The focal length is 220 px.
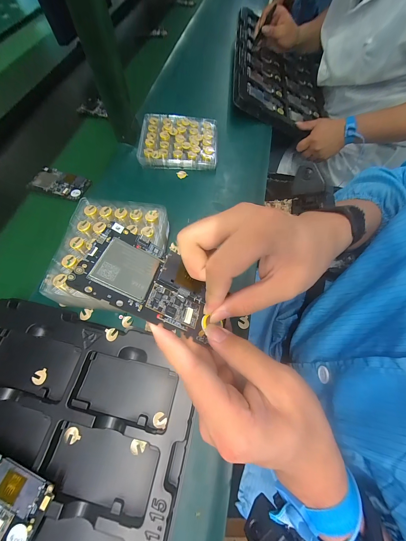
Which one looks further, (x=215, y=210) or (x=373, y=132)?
(x=373, y=132)

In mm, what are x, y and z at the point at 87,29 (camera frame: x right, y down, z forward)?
(-186, -389, 346)

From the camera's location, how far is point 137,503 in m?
0.250

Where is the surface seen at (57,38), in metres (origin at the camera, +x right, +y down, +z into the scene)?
(-0.410, -0.657, 0.608)

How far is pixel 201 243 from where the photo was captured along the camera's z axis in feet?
0.546

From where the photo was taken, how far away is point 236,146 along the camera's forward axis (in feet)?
1.668

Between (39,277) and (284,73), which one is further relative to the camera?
(284,73)

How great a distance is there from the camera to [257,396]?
0.497 ft

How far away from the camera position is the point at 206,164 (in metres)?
0.472

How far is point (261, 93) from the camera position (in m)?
0.581

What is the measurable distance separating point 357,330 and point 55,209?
22.58 inches

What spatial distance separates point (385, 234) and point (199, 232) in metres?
0.227

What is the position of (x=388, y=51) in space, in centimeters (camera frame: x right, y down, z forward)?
(42.2, -49.8, 48.8)

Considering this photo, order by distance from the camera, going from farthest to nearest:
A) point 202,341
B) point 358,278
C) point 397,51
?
point 397,51 > point 358,278 > point 202,341

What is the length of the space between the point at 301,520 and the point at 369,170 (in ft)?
1.319

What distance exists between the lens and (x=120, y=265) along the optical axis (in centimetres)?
16.3

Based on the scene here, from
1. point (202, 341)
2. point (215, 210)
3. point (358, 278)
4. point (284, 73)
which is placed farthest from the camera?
point (284, 73)

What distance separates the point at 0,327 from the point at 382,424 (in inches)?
18.45

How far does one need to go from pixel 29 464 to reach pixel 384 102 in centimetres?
105.0

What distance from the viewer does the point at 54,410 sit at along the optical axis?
27.7 cm

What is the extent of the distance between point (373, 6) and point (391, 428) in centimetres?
82.0

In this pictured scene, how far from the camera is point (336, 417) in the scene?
21.7cm

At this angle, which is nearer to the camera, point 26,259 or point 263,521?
point 263,521
